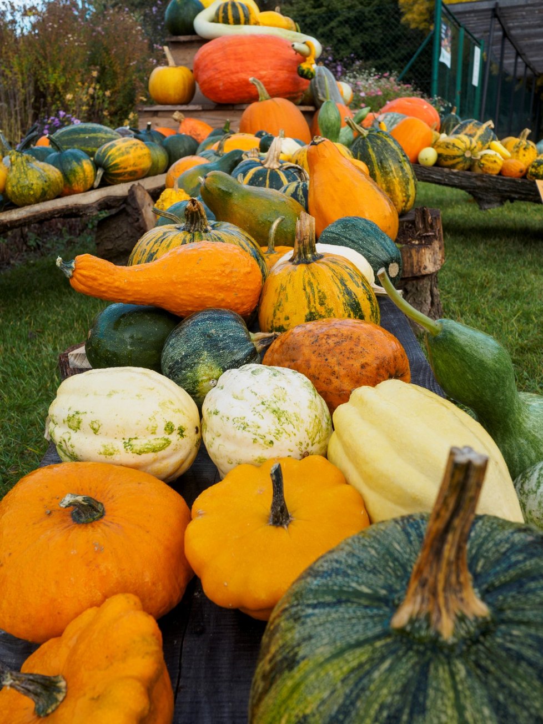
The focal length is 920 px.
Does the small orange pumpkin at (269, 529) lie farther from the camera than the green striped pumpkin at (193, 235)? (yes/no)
No
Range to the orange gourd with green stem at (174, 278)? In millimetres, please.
1037 mm
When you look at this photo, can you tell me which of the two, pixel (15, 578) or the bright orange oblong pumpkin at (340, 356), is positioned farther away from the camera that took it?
The bright orange oblong pumpkin at (340, 356)
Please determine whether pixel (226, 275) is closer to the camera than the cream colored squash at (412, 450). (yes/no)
No
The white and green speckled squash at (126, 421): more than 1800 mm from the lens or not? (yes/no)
No
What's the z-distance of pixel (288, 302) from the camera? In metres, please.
1.110 m
